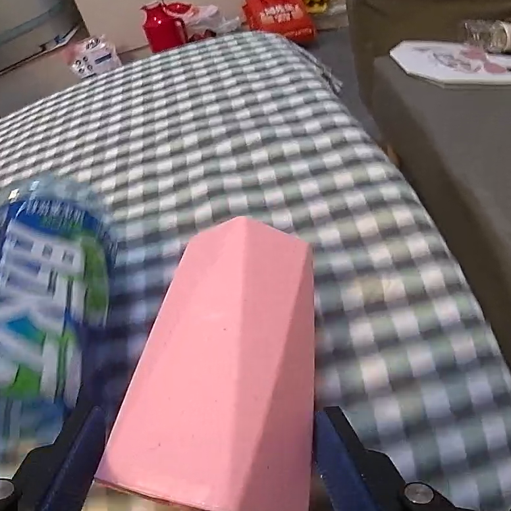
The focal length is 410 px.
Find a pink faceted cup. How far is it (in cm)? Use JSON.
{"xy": [224, 382], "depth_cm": 10.1}
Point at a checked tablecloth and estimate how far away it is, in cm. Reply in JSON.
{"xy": [210, 140], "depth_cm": 25.8}
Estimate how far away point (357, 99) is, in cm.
107.7
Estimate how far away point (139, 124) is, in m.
0.297
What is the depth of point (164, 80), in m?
0.332
